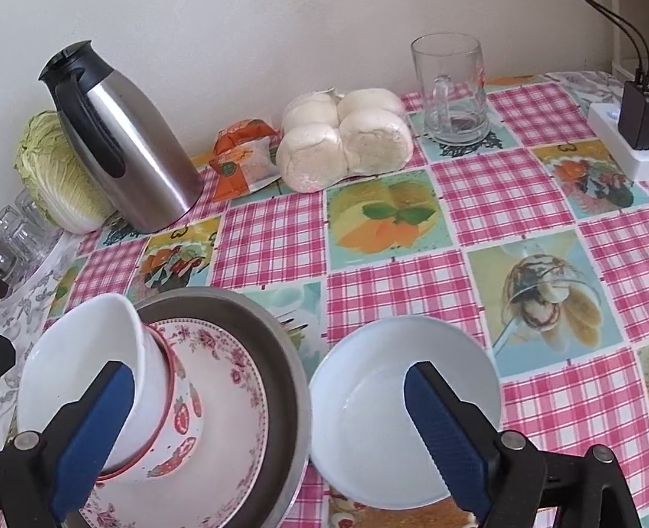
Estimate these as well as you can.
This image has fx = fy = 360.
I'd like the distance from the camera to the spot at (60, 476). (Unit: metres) 0.053 metres
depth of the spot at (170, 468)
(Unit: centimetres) 18.5 centimetres
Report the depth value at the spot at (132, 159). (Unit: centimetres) 38.4 centimetres
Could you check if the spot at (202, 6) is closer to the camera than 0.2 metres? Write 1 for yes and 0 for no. 0
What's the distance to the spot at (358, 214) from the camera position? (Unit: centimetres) 36.0 centimetres
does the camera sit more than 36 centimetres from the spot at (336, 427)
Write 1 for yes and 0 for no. 0
